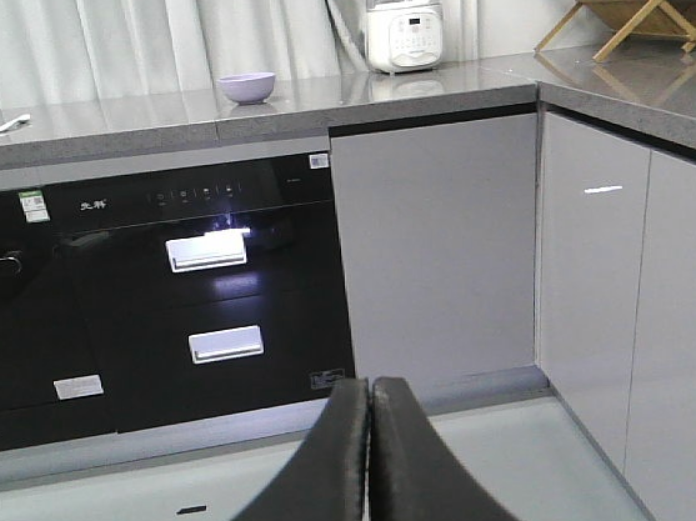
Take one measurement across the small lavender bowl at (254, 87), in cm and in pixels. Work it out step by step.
True span ~ 11.5 cm
Edge pixels: (222, 92), (273, 85)
Span in the image = sqrt((273 - 222)**2 + (92 - 85)**2) = 51 px
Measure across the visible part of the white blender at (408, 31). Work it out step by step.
True span ~ 21.0 cm
Edge pixels: (366, 31), (441, 31)
Span in the image = 441 - 366 = 75 px
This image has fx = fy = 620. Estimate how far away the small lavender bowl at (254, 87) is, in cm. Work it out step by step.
Depth = focal length * true span / span in the image = 620 * 11.5 / 51 = 139.8 cm
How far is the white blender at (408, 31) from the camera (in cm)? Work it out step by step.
Depth = focal length * true span / span in the image = 620 * 21.0 / 75 = 173.6 cm
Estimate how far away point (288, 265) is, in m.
1.421
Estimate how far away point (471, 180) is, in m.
1.402
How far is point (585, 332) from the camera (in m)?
1.291
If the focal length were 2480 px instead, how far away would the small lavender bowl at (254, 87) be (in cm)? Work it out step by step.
Depth = focal length * true span / span in the image = 2480 * 11.5 / 51 = 559.2 cm
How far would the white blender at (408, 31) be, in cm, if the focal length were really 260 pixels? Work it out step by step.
Depth = focal length * true span / span in the image = 260 * 21.0 / 75 = 72.8 cm
